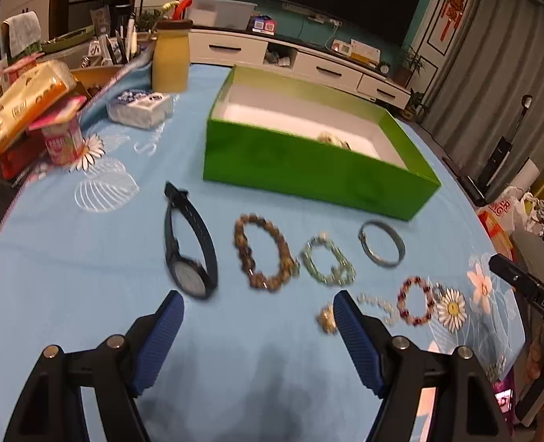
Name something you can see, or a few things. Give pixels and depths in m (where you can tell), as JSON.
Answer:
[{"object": "brown bead bracelet", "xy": [264, 251]}, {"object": "green bead bracelet", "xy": [327, 259]}, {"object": "green box", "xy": [313, 168], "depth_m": 0.234}, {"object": "metal bangle", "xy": [381, 243]}, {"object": "black watch", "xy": [188, 241], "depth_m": 0.196}, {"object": "pink cup", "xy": [61, 136], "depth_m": 0.183}]

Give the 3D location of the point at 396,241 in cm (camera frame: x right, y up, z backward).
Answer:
(15.0, -2.3, -26.4)

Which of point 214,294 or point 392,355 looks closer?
point 392,355

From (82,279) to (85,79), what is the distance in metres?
0.37

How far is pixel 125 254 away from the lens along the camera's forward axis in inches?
6.72

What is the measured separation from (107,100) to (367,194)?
36.8 cm

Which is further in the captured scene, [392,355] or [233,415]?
[233,415]

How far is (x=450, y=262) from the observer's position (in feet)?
0.91

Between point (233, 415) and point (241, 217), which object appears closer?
point (233, 415)

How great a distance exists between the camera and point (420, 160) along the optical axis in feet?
0.94

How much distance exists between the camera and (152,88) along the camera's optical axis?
0.36 meters

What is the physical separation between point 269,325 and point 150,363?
0.11 m

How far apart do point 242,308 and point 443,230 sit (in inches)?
13.13

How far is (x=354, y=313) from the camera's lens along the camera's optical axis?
92 millimetres

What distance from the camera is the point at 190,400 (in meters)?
0.12

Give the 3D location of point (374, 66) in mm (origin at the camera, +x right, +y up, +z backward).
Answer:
(972, 1443, -1792)

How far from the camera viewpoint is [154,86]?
350mm

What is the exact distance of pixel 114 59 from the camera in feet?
0.91
